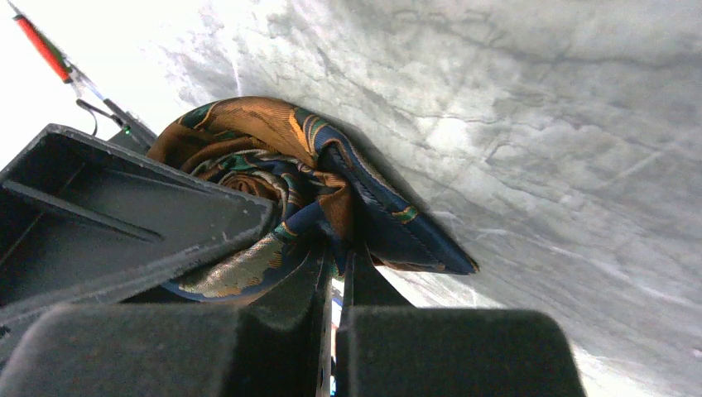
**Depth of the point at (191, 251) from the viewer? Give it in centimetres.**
11.1 centimetres.

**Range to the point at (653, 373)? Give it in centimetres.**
8.4 centimetres.

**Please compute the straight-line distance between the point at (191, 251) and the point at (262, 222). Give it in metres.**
0.023 metres.

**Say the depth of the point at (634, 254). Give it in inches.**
2.4 inches.

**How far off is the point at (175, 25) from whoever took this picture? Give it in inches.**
5.2 inches.

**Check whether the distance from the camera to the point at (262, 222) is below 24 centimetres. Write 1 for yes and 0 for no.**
1

